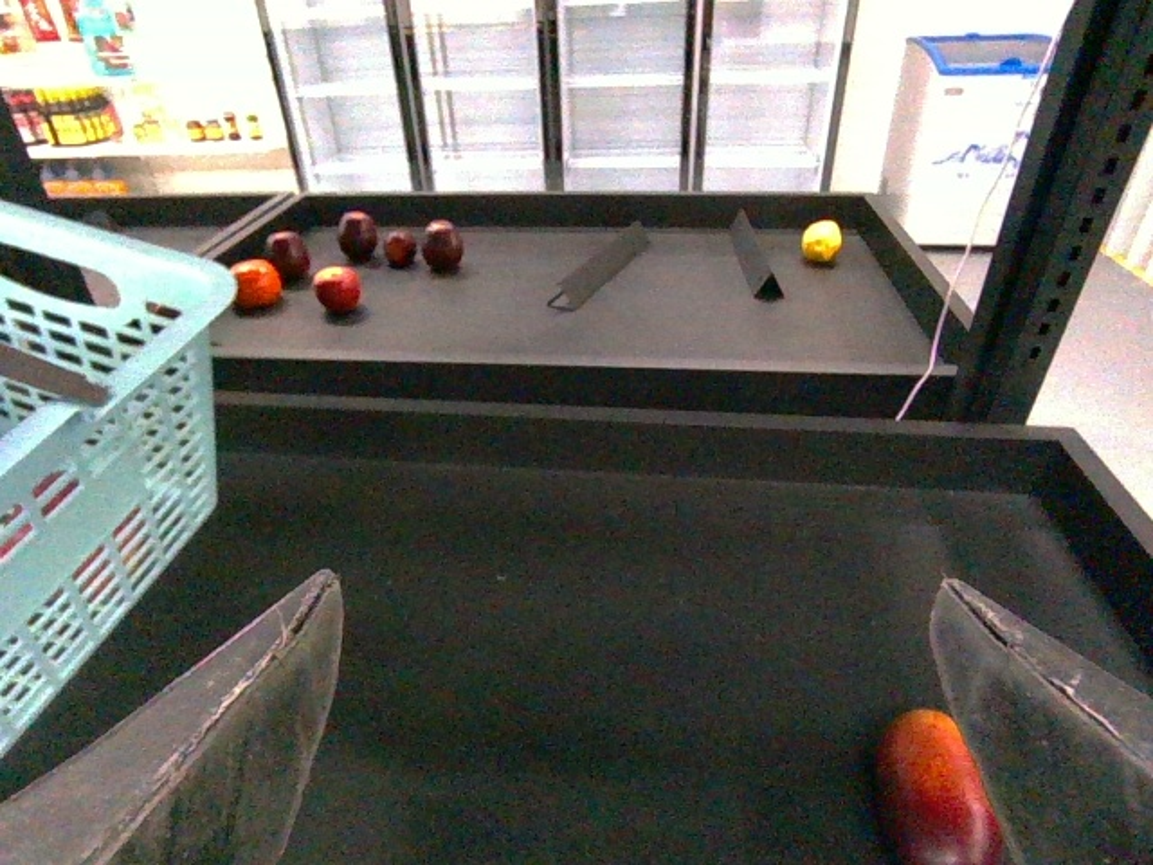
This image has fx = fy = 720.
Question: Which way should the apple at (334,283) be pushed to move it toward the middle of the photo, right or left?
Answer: right

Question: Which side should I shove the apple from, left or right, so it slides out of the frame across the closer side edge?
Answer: right

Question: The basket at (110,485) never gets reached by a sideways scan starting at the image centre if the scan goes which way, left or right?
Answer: right

